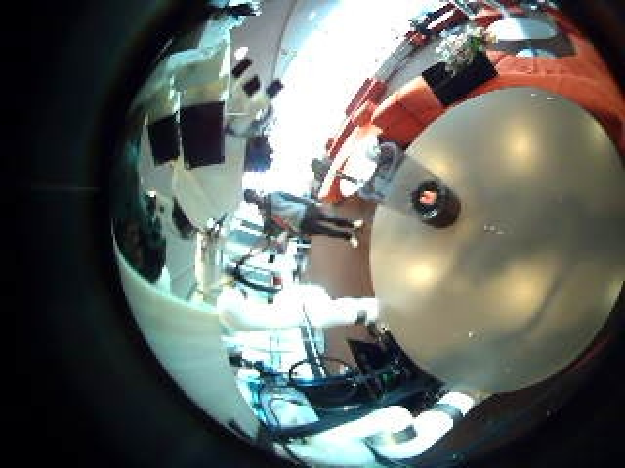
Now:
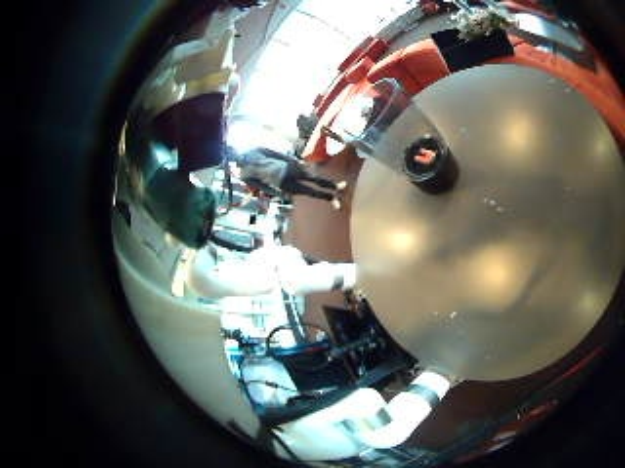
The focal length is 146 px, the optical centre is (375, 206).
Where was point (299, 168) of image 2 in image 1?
[317, 210]
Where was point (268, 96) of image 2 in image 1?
[283, 142]
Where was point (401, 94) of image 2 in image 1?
[400, 153]
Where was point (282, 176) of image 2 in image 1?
[301, 218]
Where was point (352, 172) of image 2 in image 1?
[367, 211]
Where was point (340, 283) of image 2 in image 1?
[363, 317]
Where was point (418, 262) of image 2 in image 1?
[435, 290]
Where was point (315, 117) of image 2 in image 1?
[328, 161]
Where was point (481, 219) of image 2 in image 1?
[486, 244]
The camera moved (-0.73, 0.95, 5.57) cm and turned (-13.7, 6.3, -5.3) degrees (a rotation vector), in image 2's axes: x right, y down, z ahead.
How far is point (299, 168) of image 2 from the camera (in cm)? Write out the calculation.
Match in image 1: (317, 210)
Lens distortion: small
Corrected for the turn = (317, 210) rotated by (13.7, -6.3, 5.3) degrees = (297, 167)
Parallax in x = 297 - 299 = -2 px, too small to triangulate
Estimated depth ≈ 167.0 cm
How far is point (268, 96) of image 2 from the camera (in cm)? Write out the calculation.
Match in image 1: (283, 142)
Lens distortion: too large to triangulate
Estimated depth ≈ 301.0 cm
